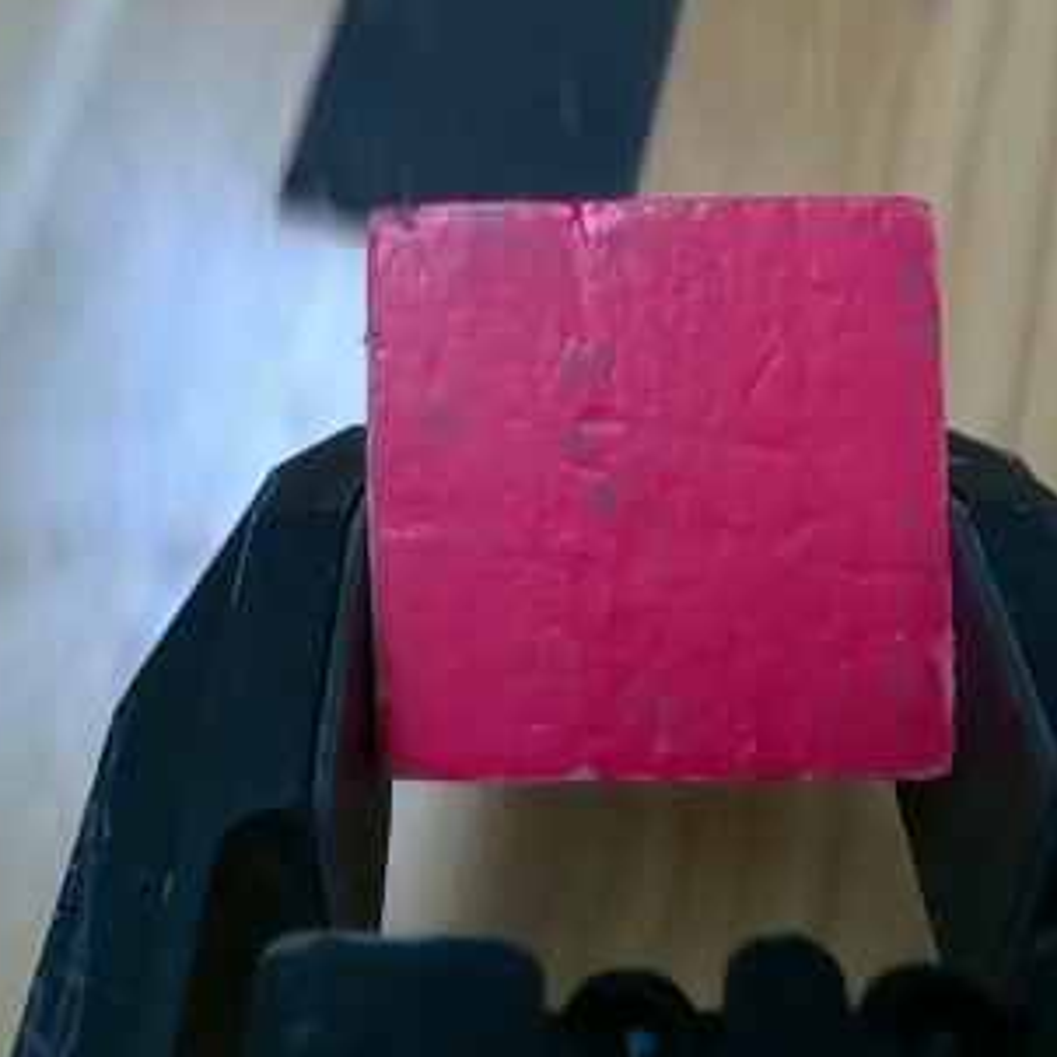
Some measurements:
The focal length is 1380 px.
**Question:** How far should the jaws open to grab the red block? Round it.
**Answer:** Around 4 centimeters

**Question:** Depth of the red block from the viewer? Round it.
**Answer:** Around 10 centimeters

